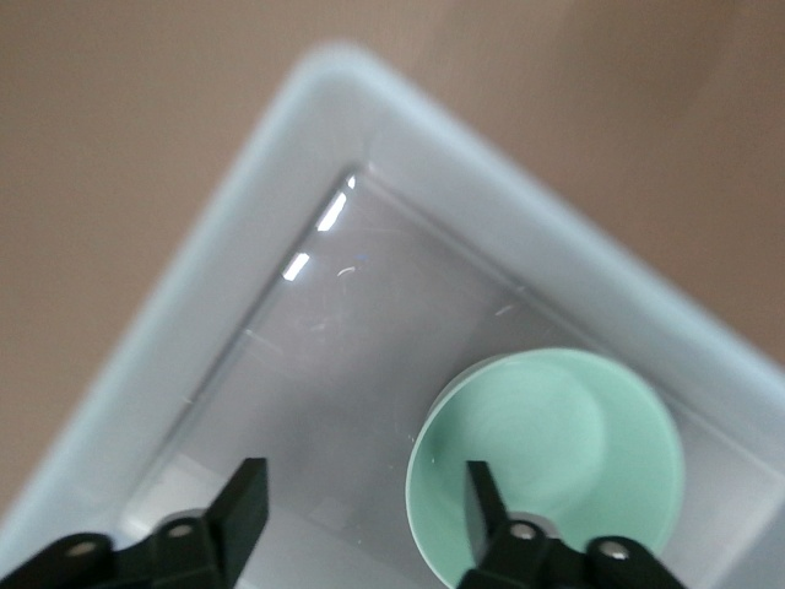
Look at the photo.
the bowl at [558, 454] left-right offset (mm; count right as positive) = 96
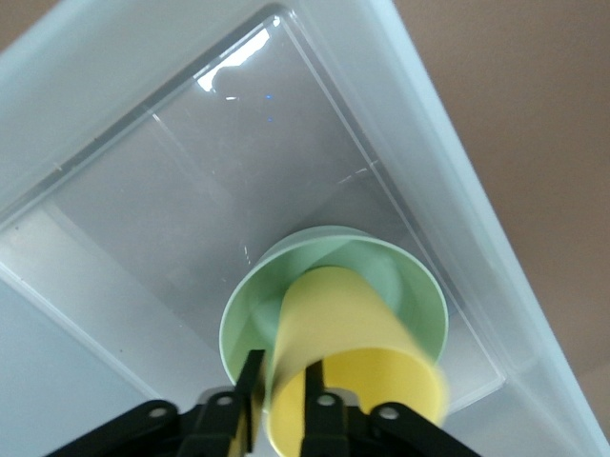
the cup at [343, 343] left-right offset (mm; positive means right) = 24
